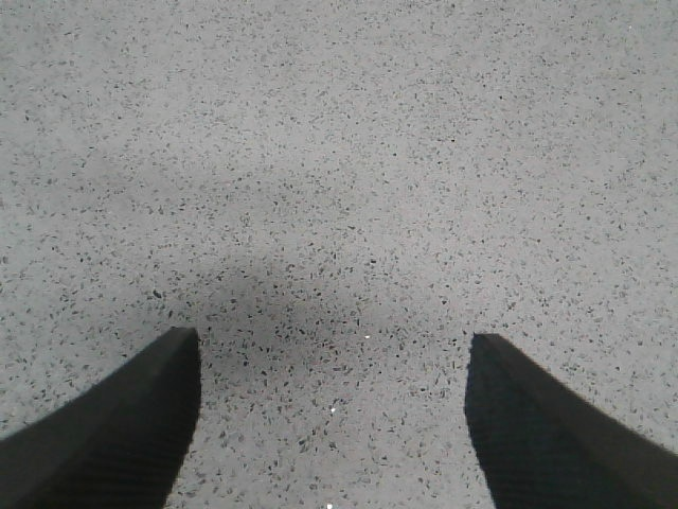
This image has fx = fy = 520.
<question>How far does the camera sit from the spot at pixel [424, 165]?
A: 32.5 cm
B: 23.0 cm</question>
<answer>A</answer>
<question>Between the spot at pixel [623, 456] and the spot at pixel [591, 296], what's the distance?
A: 40.3 cm
B: 25.2 cm
C: 15.7 cm</question>
<answer>B</answer>
<question>In this picture, how far from the camera is the spot at pixel [216, 194]?
A: 20.1 cm
B: 30.4 cm
C: 8.8 cm
D: 13.3 cm</question>
<answer>B</answer>
<question>Give the depth of the spot at pixel [654, 250] relative to the camera.
A: 133.9 cm
B: 31.4 cm
C: 64.9 cm
D: 15.2 cm</question>
<answer>B</answer>
<question>how far the spot at pixel [424, 165] from the spot at pixel [216, 194]
A: 5.6 cm
B: 8.5 cm
C: 12.8 cm</question>
<answer>C</answer>
<question>In this picture, how far from the camera is the spot at pixel [262, 135]?
A: 49.1 cm
B: 32.4 cm</question>
<answer>B</answer>
